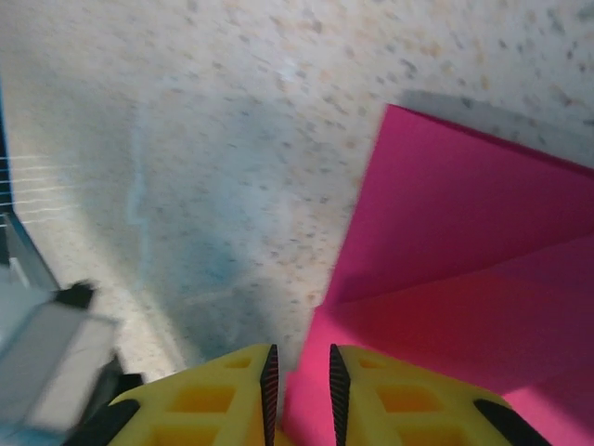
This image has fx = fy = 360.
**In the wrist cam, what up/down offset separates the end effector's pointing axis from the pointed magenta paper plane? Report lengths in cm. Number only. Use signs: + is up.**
+2.3

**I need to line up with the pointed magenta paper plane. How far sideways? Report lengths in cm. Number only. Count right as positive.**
+3.7

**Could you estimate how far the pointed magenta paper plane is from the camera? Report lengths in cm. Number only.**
8.6

